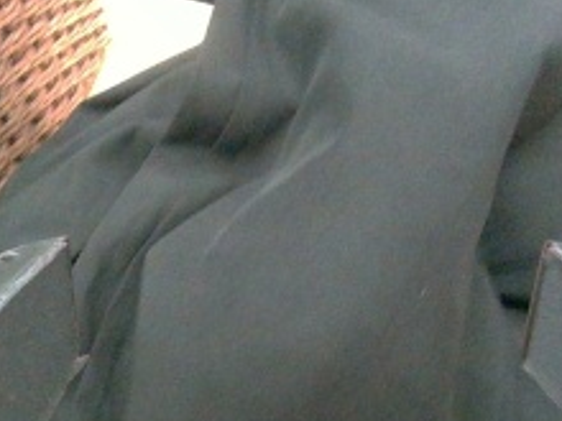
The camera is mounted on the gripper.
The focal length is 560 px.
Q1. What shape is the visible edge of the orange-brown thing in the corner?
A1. Curved

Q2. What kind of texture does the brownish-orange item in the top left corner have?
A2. A woven, wicker-like texture

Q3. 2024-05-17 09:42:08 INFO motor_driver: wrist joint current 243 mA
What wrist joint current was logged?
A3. 243 mA

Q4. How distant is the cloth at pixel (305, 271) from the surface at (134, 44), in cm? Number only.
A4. 36.2

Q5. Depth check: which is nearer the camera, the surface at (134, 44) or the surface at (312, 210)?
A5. surface at (312, 210)

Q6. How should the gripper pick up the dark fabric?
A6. Pinch a raised fold and lift gently

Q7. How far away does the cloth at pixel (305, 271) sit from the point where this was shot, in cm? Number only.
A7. 13.3

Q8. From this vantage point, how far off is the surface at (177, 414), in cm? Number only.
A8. 12.2

